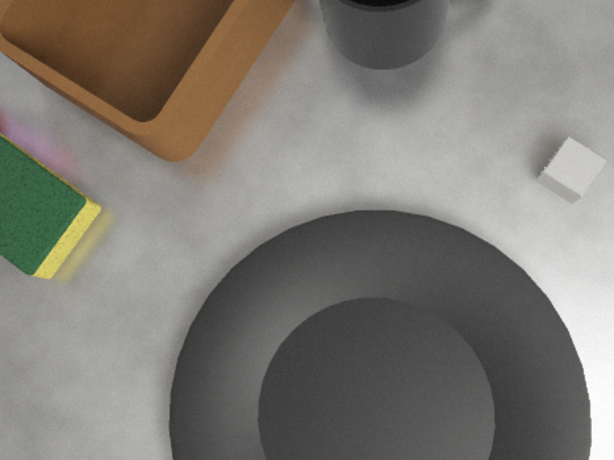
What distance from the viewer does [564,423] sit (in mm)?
437

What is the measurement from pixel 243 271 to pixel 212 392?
0.07m

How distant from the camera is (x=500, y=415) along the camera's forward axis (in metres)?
0.45

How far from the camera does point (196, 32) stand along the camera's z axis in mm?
512

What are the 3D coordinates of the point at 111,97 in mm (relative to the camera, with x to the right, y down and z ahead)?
(-129, -87, 512)

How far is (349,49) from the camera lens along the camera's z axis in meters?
0.48

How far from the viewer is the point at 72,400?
486mm

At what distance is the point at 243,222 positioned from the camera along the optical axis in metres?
0.49

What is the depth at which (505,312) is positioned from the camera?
0.45m

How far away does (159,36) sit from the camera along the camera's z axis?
1.690 feet

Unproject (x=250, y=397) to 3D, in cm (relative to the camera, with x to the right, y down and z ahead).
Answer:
(-3.4, 10.2, 46.8)
